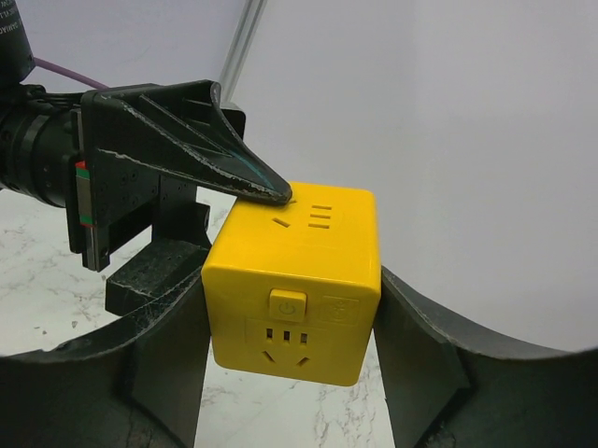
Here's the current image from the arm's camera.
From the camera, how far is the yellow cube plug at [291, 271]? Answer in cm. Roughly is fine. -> 12 centimeters
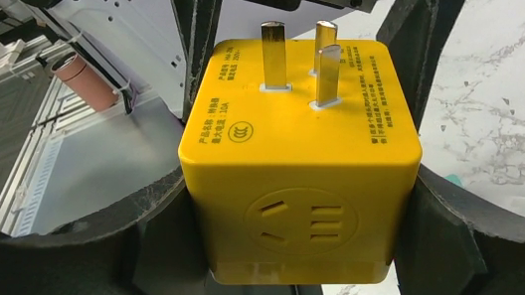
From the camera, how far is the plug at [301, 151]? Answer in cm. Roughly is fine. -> 9 centimeters
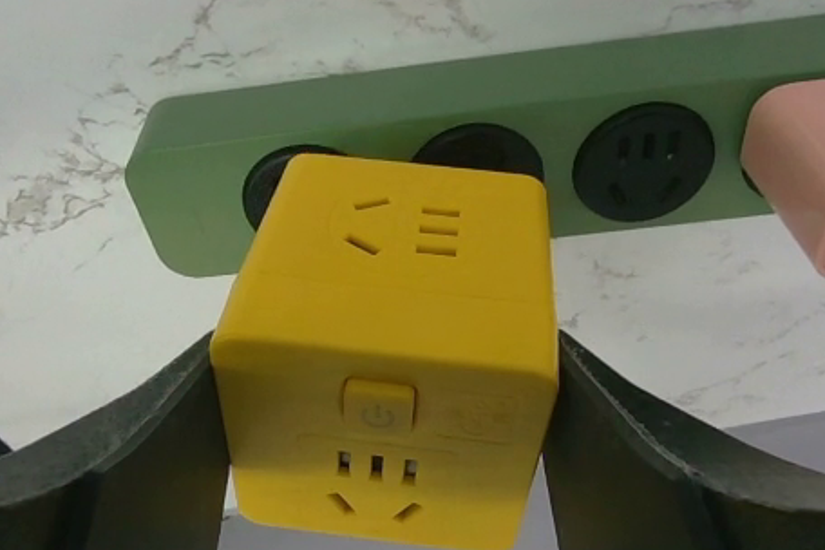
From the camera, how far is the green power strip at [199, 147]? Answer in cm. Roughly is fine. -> 18 centimeters
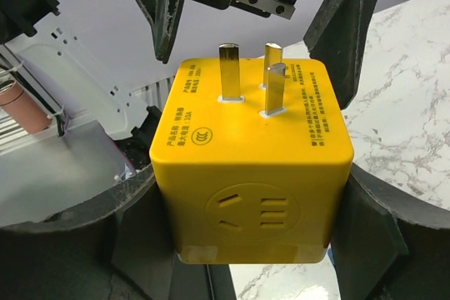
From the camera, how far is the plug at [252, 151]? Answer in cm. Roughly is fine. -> 9 centimeters
